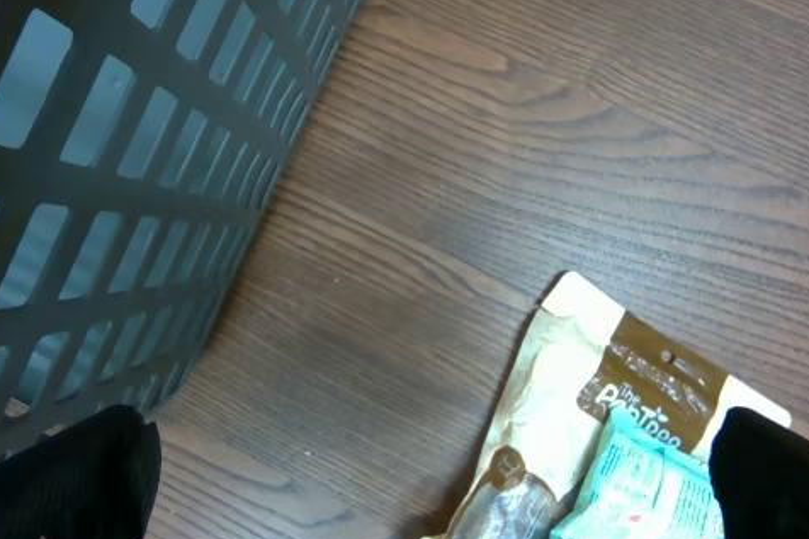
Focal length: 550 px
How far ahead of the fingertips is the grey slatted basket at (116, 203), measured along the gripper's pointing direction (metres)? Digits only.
0.08
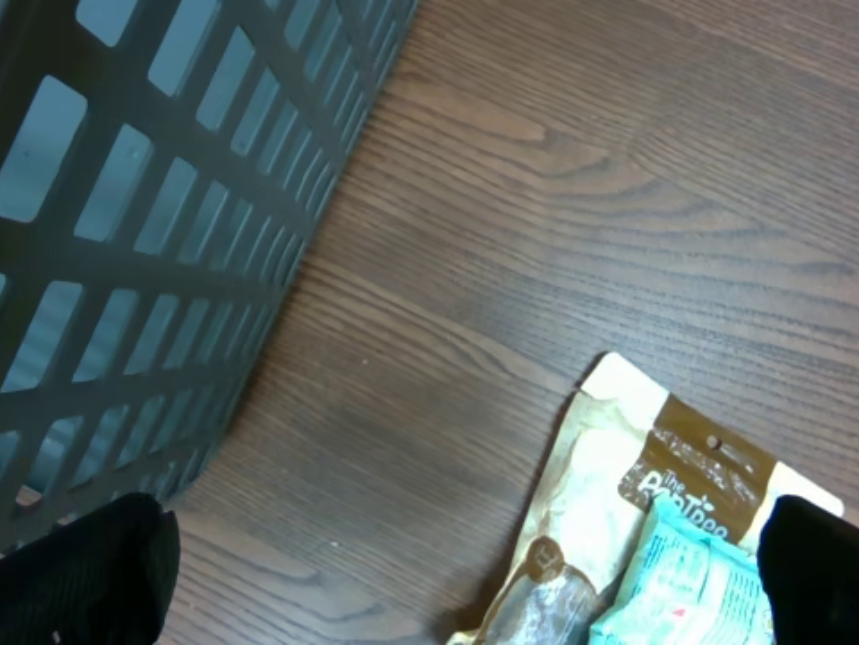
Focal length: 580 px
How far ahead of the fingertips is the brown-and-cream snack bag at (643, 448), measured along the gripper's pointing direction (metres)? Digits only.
0.18
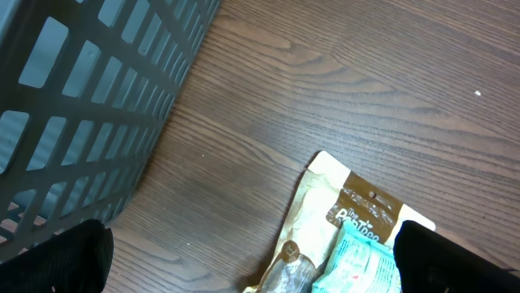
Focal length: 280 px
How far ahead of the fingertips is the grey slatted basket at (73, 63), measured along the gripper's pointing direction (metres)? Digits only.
0.06
